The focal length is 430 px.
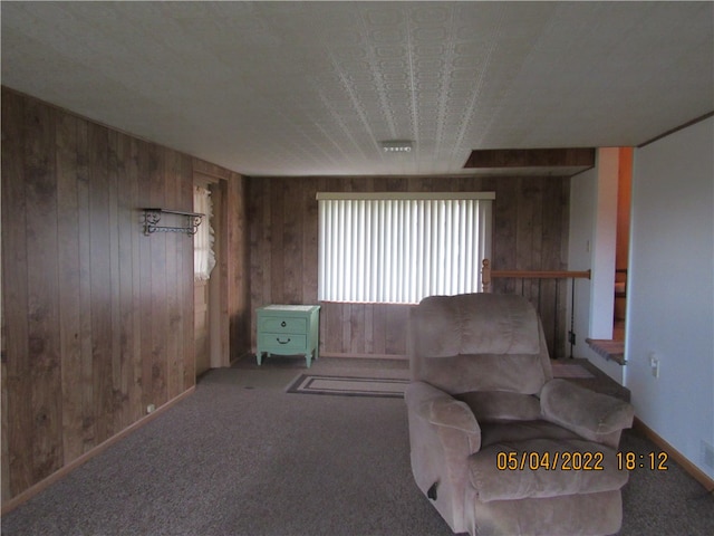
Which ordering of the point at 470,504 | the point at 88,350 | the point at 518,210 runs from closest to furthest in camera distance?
the point at 470,504 < the point at 88,350 < the point at 518,210

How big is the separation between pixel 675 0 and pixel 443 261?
152 inches

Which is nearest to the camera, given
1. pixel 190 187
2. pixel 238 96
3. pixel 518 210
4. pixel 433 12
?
pixel 433 12

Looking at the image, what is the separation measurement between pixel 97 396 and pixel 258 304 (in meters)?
2.68

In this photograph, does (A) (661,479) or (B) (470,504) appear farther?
(A) (661,479)

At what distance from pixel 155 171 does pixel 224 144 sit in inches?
22.5

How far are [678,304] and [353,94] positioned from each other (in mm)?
2380

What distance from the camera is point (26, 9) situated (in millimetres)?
1432

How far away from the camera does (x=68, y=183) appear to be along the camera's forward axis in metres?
2.55

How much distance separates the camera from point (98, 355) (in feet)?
9.25

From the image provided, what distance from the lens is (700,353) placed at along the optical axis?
99.1 inches

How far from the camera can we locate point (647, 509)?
224cm

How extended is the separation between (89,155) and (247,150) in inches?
48.4

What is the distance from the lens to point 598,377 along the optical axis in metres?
3.89

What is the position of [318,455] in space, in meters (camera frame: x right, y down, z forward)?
(-0.25, 1.21, 2.82)

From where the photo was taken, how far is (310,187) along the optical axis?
17.3 feet

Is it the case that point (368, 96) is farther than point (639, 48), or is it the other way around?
point (368, 96)

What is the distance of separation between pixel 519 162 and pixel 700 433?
271 cm

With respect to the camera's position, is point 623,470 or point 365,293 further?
point 365,293

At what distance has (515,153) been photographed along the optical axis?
14.1ft

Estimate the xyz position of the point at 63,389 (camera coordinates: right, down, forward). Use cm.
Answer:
(-172, 71, 254)

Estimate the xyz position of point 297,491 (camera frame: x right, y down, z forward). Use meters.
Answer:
(-0.33, 1.23, 2.39)

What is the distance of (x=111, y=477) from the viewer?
2.54 meters
